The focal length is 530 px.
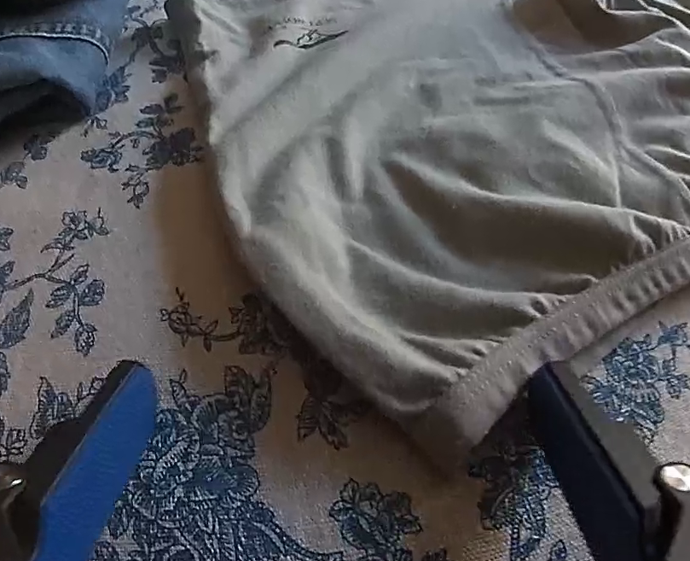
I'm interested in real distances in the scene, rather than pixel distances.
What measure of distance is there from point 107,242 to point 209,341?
4.9cm

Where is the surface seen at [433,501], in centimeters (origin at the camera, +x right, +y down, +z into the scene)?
(1.9, 4.7, 10.4)

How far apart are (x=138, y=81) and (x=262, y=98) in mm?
63

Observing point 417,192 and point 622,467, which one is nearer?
point 622,467

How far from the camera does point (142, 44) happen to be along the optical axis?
0.22 meters

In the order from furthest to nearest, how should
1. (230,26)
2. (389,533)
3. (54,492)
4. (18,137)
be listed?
1. (230,26)
2. (18,137)
3. (389,533)
4. (54,492)

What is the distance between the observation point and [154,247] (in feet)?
0.48

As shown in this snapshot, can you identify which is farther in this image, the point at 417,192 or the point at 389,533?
the point at 417,192

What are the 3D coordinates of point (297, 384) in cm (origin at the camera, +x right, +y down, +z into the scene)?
(-1.1, 2.4, 12.1)

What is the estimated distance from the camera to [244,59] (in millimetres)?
201

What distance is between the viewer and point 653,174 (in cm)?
15.8

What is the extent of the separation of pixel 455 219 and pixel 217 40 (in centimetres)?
13.5

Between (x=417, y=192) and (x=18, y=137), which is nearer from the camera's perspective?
(x=417, y=192)

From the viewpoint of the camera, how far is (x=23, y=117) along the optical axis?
186 mm

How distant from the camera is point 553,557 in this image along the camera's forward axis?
0.10 meters

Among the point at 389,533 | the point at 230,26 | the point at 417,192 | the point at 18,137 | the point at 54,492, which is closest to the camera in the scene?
the point at 54,492

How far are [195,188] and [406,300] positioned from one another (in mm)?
77

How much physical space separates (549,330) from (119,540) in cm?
11.1

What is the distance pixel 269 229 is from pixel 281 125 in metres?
0.05

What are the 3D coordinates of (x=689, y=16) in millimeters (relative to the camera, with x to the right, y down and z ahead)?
(211, -154, 239)

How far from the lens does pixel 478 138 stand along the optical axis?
0.551 ft

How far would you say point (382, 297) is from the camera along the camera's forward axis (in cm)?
13.3

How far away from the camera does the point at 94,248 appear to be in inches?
5.69
